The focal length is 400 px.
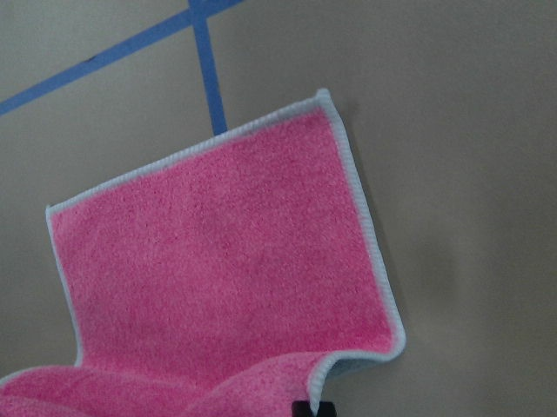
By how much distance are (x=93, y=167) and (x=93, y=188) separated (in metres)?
0.015

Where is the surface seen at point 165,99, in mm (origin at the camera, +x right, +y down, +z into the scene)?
(-72, -69, 255)

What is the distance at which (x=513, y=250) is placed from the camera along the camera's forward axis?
0.180 meters

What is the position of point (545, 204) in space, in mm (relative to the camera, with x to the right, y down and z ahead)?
(115, -1, 173)

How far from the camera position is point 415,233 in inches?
7.77

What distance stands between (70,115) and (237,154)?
148 millimetres

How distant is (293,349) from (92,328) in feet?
0.543

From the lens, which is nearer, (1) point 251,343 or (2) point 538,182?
(2) point 538,182

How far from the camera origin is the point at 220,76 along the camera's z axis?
0.776ft

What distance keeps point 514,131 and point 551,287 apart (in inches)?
2.77

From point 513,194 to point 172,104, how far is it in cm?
19.6

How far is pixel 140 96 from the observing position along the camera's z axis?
26.4 cm

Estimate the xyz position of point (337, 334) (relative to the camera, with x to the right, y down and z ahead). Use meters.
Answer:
(0.032, 0.069, 0.217)

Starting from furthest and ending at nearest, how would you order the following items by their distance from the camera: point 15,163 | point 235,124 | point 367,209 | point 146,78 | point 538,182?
point 15,163, point 146,78, point 235,124, point 367,209, point 538,182

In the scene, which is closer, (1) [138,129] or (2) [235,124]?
(2) [235,124]

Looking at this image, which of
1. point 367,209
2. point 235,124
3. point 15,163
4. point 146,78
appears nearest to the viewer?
point 367,209

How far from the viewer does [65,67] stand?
0.293 m

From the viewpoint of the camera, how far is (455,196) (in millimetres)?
188

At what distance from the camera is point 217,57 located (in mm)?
236

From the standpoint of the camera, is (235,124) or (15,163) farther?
(15,163)

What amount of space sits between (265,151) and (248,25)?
7.1 centimetres

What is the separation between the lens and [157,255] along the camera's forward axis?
0.267m

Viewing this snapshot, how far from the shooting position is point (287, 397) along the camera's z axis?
16.1 cm
